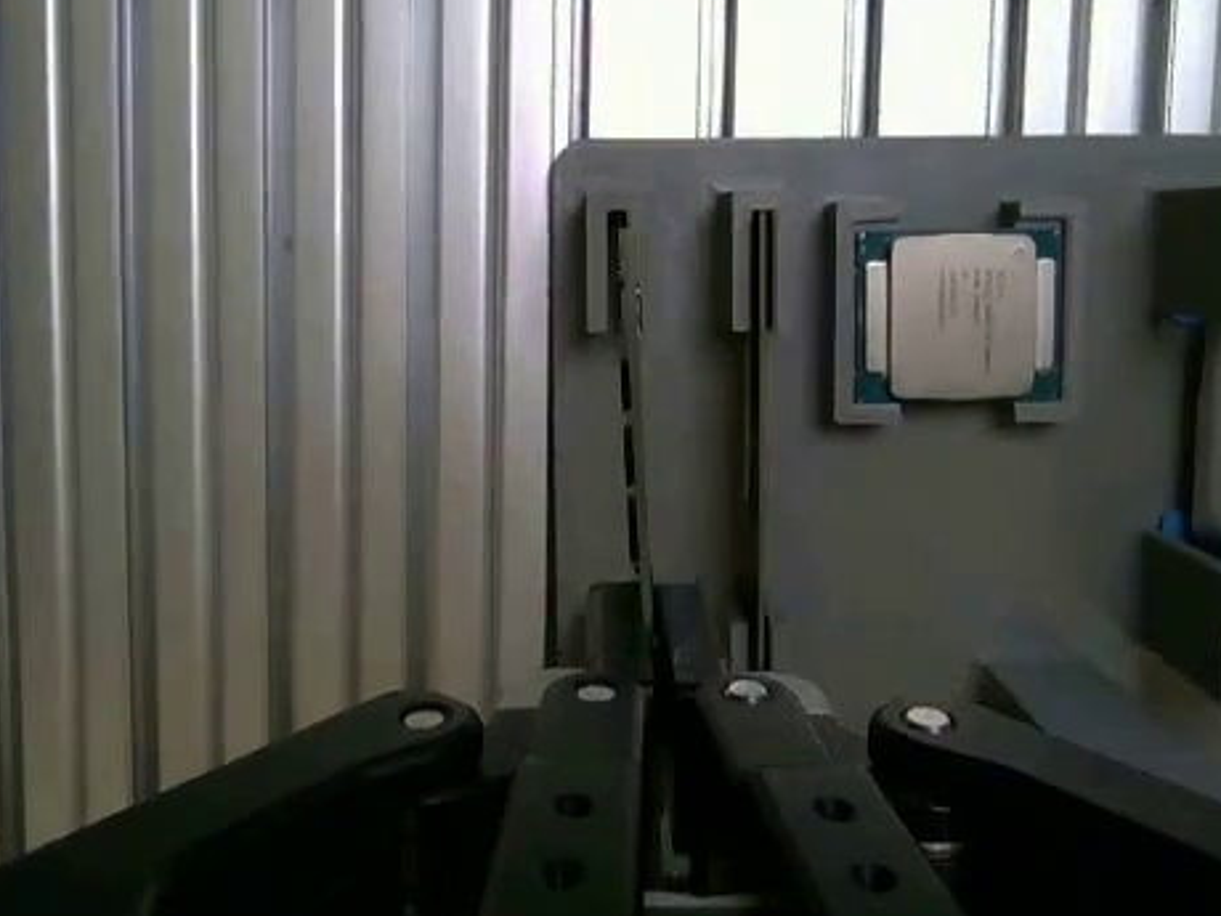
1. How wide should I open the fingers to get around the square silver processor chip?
About 1.5in.
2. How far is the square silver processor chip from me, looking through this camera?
About 10.6in.
